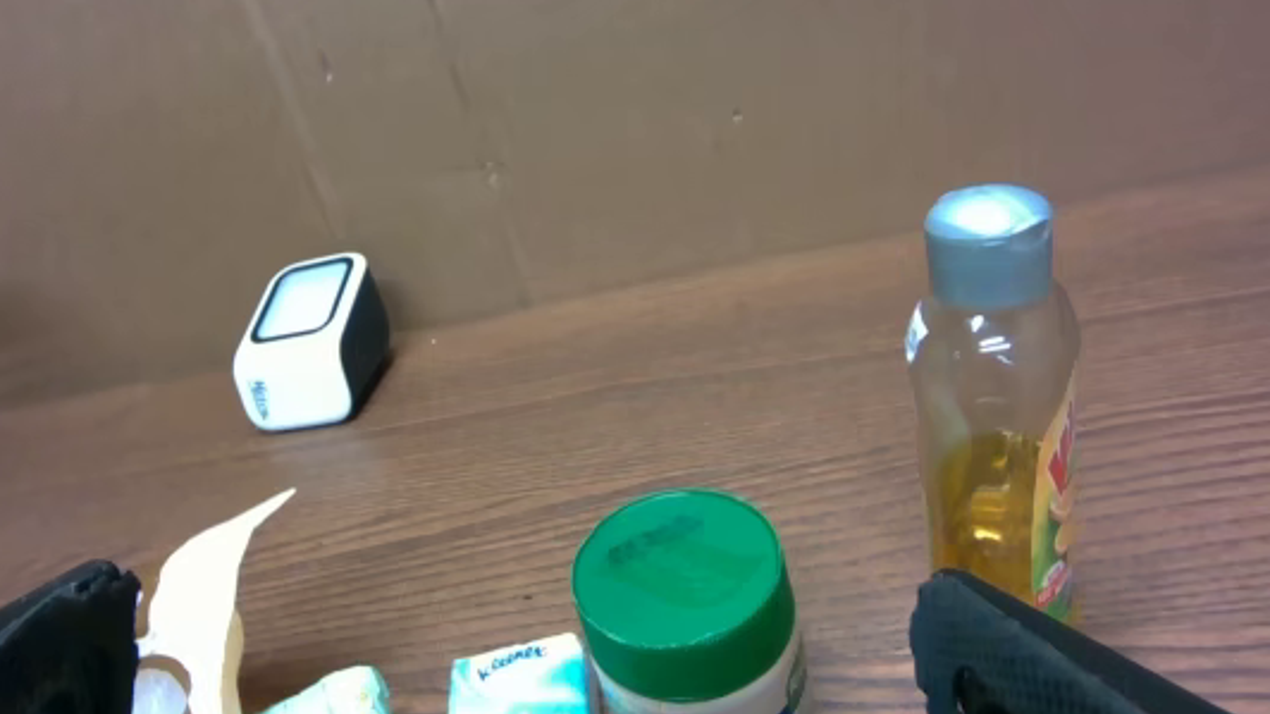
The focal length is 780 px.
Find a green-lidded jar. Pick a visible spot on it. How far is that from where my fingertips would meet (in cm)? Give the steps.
Where the fingertips would meet: pixel (542, 606), depth ≈ 9.5 cm
Green-lidded jar: pixel (683, 612), depth ≈ 21.9 cm
Ahead = object depth − fingertip depth = 21.9 − 9.5 = 12.4 cm
Right of the fingertips ≈ 4.0 cm
Down from the fingertips ≈ 4.8 cm
Total distance = √(ahead² + right² + down²) = √(12.4² + 4.0² + 4.8²) = 13.9 cm
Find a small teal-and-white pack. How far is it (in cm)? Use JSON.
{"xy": [526, 700], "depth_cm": 27.7}
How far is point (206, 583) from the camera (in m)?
0.29
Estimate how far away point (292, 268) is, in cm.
62.9
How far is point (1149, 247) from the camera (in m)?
0.47
